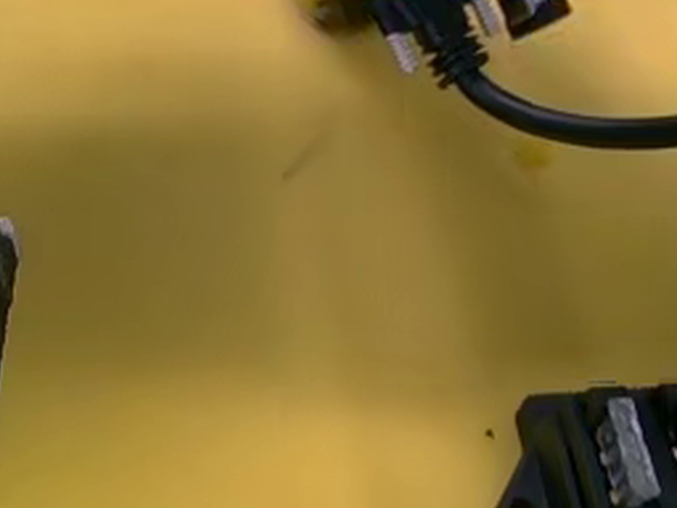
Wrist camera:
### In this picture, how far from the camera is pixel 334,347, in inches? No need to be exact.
about 9 in

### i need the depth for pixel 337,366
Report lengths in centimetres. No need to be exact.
about 24 cm

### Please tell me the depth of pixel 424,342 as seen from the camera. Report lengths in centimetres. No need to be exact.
about 24 cm

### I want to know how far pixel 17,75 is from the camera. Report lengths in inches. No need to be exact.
about 11 in

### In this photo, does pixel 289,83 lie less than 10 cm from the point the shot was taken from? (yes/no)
no

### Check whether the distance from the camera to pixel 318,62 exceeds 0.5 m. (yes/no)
no

